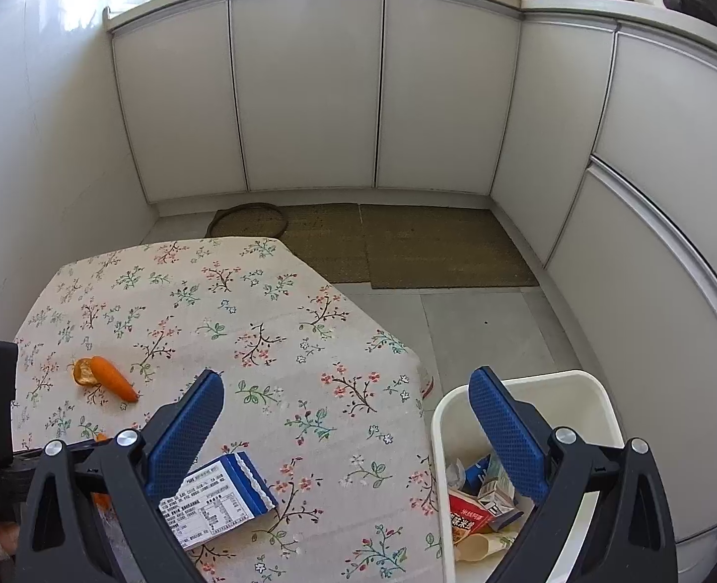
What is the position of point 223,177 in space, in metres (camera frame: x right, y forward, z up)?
(-0.424, 0.851, 0.360)

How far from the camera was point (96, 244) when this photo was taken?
24.34 inches

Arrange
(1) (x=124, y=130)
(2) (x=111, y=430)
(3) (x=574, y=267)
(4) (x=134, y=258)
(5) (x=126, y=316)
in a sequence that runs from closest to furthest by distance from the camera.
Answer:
(2) (x=111, y=430)
(5) (x=126, y=316)
(4) (x=134, y=258)
(3) (x=574, y=267)
(1) (x=124, y=130)

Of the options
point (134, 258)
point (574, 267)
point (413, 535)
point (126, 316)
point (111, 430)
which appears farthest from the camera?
point (574, 267)

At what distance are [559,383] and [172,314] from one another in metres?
0.450

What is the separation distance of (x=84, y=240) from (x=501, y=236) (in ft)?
4.124

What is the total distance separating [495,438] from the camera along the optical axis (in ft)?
0.280

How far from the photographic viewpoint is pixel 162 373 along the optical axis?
10.33 inches

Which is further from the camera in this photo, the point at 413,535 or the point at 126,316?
the point at 126,316

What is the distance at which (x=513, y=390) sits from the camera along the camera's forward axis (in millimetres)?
275

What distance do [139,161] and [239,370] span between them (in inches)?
36.15

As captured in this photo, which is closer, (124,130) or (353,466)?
(353,466)

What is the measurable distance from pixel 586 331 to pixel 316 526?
63.3 centimetres

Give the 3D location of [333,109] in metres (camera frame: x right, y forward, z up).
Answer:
(-0.065, 0.734, 0.499)

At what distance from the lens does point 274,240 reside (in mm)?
423

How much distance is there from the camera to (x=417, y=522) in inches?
7.29

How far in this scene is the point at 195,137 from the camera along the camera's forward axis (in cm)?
73.6

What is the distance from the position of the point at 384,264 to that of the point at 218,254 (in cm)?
48.6

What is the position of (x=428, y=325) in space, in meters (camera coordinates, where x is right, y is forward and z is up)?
(0.155, 0.662, -0.075)

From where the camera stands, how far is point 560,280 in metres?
0.620

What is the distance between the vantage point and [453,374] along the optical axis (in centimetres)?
57.6

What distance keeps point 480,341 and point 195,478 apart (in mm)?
602
